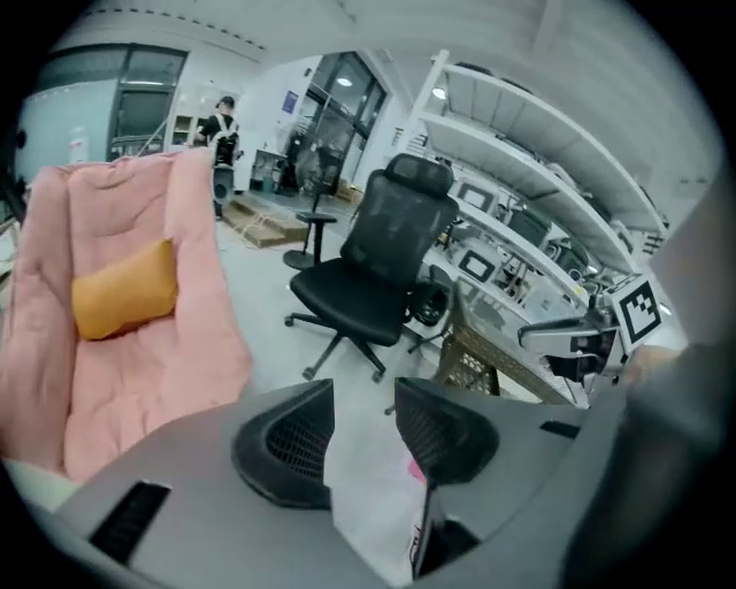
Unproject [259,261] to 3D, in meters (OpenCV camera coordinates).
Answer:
(-0.958, -0.324, 1.425)

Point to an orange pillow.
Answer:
[124, 289]

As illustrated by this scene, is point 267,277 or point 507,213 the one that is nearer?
point 507,213

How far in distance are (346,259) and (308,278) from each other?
33.6 cm

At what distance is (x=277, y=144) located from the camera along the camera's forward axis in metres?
2.561

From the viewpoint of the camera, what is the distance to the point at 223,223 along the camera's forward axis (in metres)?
1.734

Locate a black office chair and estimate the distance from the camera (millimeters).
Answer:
(368,277), 903 millimeters

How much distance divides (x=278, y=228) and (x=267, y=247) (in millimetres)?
341

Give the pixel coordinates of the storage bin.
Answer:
[483,358]

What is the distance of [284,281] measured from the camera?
1339 mm

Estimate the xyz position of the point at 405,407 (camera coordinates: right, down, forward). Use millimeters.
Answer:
(23, 63, 88)

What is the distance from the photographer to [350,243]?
948mm

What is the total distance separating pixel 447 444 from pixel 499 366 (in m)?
0.543

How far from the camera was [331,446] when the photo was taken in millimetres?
584

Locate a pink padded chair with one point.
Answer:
(161, 369)

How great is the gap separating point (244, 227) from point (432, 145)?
2.056m

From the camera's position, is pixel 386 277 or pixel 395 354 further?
pixel 395 354

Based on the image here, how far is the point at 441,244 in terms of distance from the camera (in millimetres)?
1641

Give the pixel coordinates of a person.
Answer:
[214,128]

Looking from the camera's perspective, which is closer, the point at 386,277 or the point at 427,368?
the point at 386,277

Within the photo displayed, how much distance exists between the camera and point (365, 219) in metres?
0.891

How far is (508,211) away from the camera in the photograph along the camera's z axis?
834mm
